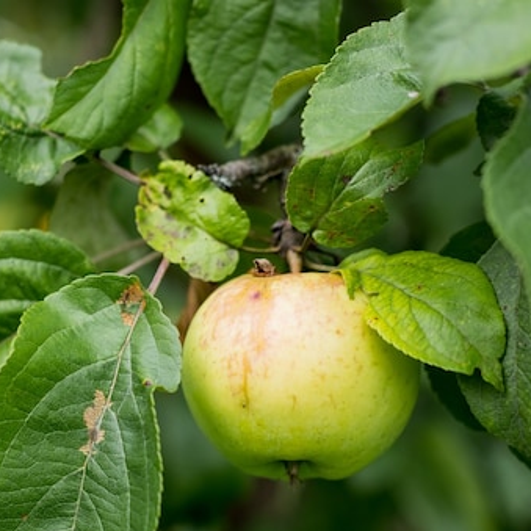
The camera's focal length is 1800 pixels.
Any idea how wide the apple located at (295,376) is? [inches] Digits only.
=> 2.5
